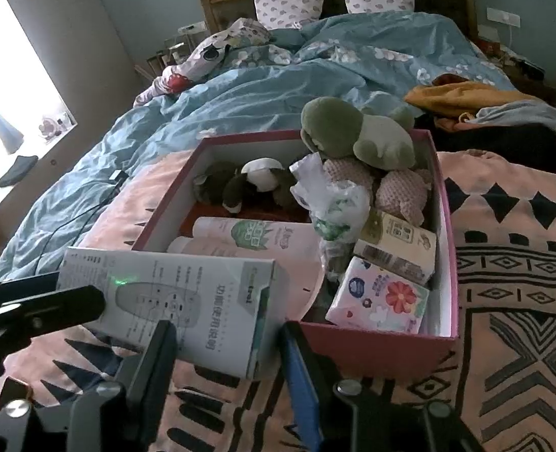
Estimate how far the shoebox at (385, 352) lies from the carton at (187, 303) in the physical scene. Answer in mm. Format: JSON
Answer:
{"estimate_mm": 152}
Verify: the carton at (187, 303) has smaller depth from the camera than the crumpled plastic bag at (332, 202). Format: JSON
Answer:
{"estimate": true}
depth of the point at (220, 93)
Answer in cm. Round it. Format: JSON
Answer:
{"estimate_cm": 91}
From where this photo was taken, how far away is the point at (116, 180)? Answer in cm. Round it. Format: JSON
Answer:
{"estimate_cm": 75}
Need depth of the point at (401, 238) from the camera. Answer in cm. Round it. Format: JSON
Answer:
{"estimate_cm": 25}
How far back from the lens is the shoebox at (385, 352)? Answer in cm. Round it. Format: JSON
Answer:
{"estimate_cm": 20}
